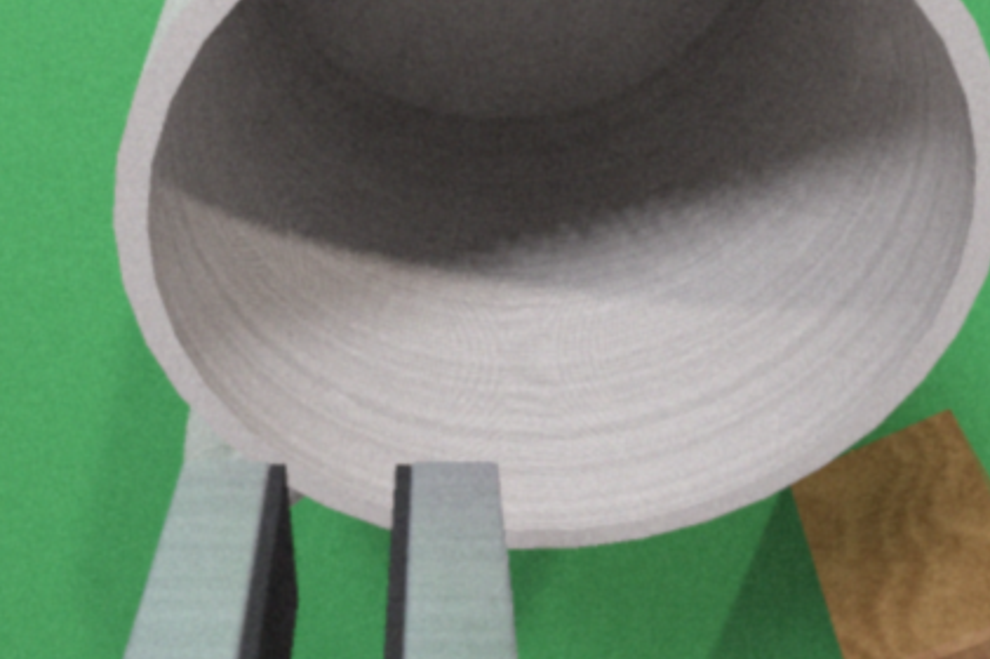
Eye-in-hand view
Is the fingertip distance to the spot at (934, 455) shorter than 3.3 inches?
No

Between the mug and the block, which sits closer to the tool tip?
Of the block and the mug, the fingertips are closer to the mug.

